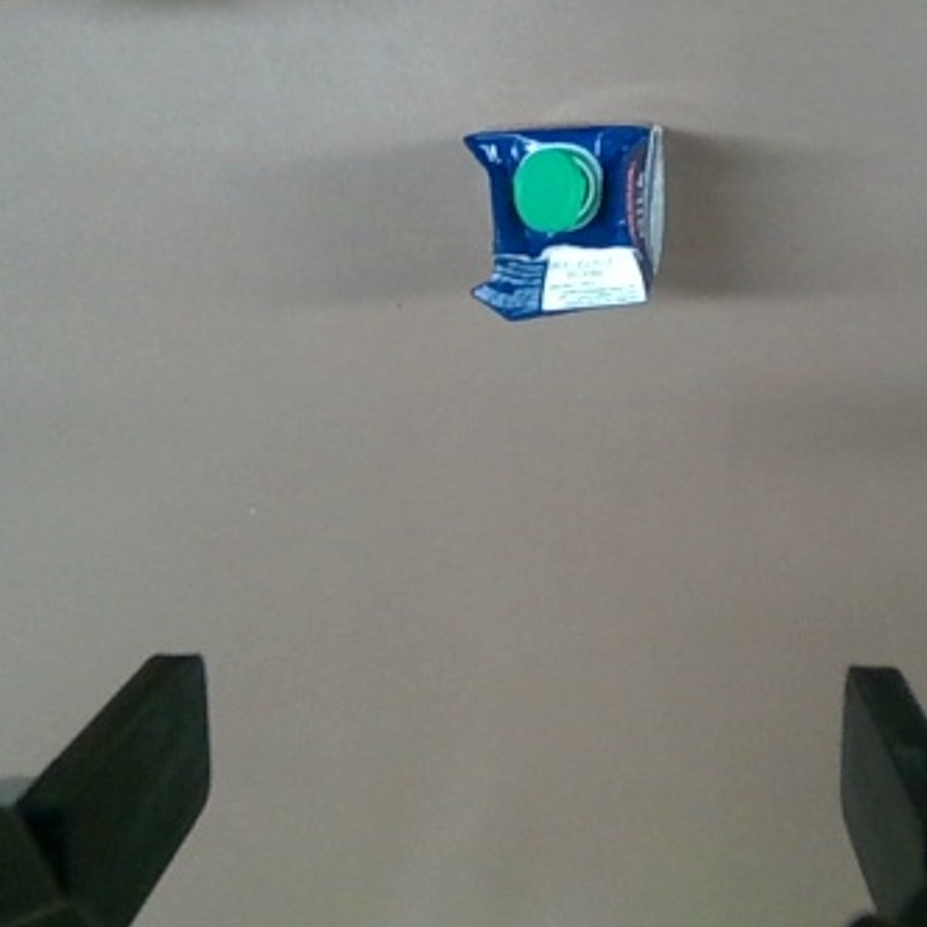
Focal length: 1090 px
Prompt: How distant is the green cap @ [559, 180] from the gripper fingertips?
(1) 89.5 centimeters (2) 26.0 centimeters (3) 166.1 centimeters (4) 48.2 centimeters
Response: (2) 26.0 centimeters

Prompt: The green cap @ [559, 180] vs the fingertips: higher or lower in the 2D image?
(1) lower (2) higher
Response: (2) higher

